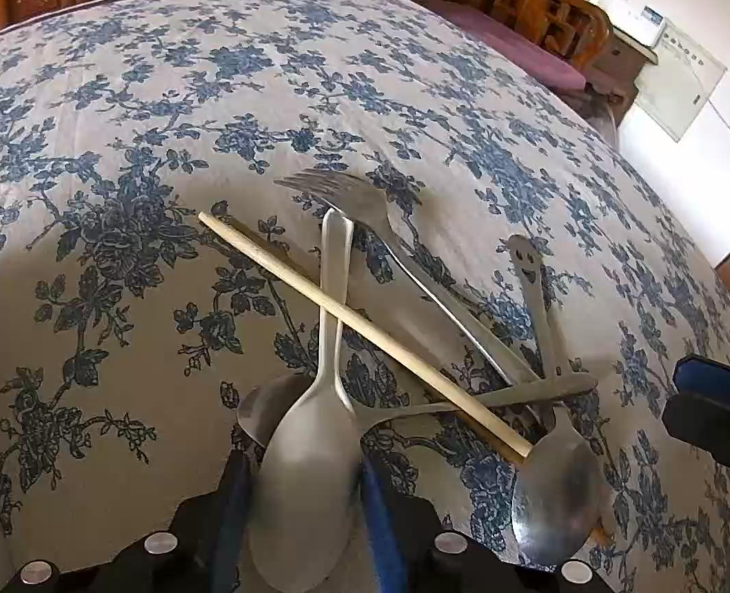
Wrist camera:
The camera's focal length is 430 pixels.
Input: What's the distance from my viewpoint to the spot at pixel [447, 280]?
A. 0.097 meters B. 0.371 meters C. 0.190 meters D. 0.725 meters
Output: C. 0.190 meters
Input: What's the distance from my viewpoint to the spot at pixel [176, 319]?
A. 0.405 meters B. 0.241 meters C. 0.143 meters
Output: C. 0.143 meters
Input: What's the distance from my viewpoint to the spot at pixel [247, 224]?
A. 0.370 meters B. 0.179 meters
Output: B. 0.179 meters
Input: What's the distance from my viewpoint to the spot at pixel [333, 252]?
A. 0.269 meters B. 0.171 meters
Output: B. 0.171 meters
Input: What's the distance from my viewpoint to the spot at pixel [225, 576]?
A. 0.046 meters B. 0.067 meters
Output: B. 0.067 meters
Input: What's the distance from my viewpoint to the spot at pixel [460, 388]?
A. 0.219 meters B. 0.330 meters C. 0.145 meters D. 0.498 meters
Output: C. 0.145 meters
